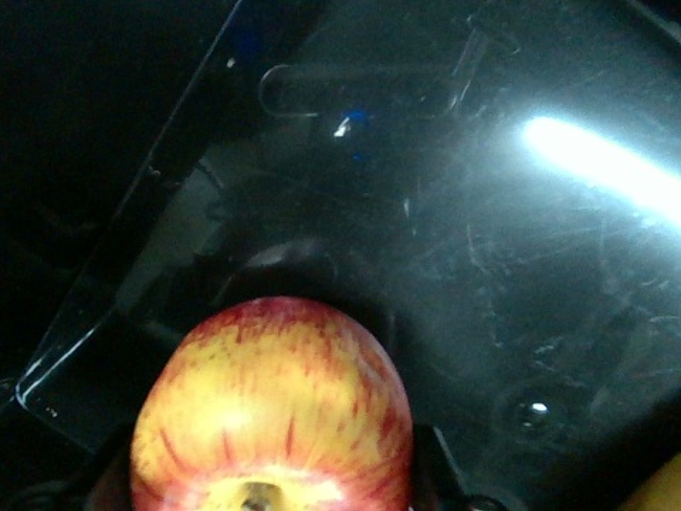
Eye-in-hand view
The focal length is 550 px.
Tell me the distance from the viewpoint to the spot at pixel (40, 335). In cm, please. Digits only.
18.5
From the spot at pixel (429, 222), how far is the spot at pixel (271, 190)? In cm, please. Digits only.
4.9
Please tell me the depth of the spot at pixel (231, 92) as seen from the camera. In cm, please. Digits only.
16.1
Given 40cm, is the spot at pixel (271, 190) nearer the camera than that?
Yes
